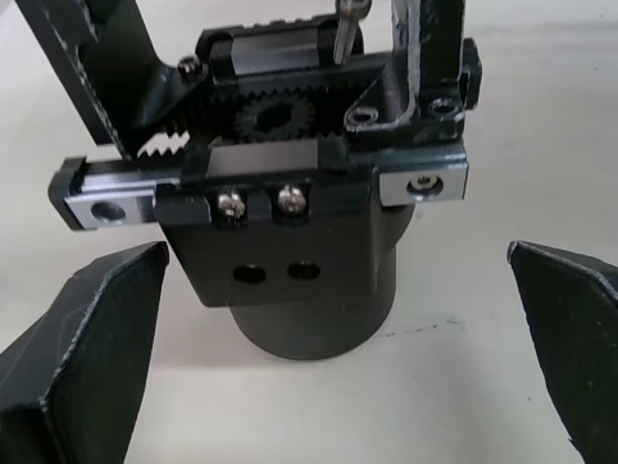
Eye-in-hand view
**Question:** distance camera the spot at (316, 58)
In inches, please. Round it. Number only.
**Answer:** 4

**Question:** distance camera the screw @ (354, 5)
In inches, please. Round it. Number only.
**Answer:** 4

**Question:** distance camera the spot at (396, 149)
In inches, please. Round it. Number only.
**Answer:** 3

